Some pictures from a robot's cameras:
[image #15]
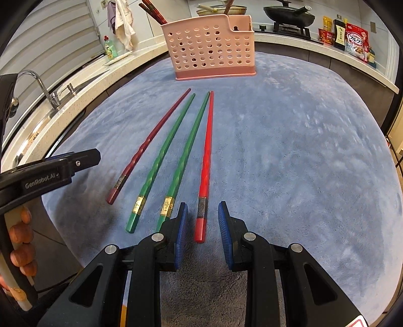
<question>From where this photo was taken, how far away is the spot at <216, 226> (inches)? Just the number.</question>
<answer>5.0</answer>
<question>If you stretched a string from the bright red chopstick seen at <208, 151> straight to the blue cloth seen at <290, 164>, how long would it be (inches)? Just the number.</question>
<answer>3.6</answer>
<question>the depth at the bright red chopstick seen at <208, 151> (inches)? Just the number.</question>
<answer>6.8</answer>
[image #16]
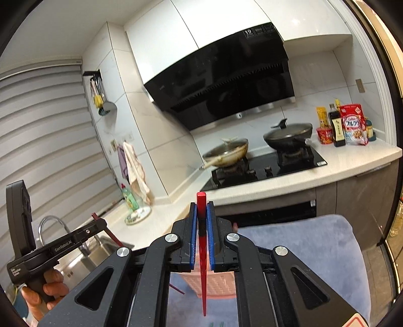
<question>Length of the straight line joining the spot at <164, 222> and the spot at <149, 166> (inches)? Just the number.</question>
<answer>14.2</answer>
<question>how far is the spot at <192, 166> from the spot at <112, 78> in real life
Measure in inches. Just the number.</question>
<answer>36.4</answer>
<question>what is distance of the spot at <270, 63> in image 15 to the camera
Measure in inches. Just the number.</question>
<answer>13.1</answer>
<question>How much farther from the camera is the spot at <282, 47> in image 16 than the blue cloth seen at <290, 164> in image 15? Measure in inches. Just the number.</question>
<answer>16.1</answer>
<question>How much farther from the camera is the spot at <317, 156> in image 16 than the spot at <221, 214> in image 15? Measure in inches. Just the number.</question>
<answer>23.7</answer>
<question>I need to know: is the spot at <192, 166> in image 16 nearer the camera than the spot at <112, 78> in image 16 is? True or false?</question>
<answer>false</answer>
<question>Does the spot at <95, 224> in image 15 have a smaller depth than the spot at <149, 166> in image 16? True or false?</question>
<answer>true</answer>
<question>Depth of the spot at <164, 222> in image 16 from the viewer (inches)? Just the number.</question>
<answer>29.4</answer>
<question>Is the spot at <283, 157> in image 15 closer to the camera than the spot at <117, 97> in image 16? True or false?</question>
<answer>true</answer>
